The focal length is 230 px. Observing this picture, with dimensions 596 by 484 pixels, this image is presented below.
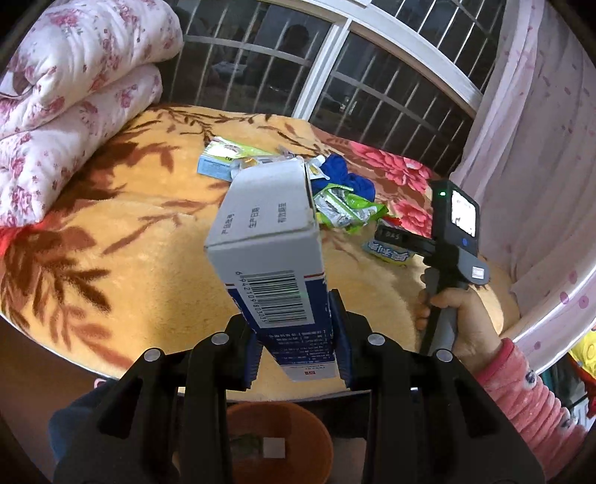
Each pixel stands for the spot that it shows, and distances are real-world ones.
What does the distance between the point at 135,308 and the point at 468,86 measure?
1.039m

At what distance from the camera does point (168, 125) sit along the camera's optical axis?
1.256ft

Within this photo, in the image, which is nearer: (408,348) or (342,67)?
(408,348)

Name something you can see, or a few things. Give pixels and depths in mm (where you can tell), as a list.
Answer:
- orange bin [279, 443]
- white carton [268, 238]: 56 mm

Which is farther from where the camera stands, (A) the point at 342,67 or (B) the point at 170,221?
(A) the point at 342,67

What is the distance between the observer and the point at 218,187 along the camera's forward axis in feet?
1.060

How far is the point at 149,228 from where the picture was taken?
0.211m

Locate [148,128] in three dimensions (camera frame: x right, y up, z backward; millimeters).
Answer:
(-308, 232, -349)

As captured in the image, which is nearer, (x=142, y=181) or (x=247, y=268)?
(x=247, y=268)

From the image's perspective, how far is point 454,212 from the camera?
0.709ft

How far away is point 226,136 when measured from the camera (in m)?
0.452

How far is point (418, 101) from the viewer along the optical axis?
719 mm

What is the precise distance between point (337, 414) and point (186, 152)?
0.766 meters

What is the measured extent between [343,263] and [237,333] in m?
0.223

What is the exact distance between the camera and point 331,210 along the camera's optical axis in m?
0.309

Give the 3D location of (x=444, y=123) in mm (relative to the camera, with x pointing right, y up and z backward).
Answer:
(657, 541, -788)

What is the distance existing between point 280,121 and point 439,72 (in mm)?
569

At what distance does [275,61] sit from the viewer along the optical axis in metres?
0.595
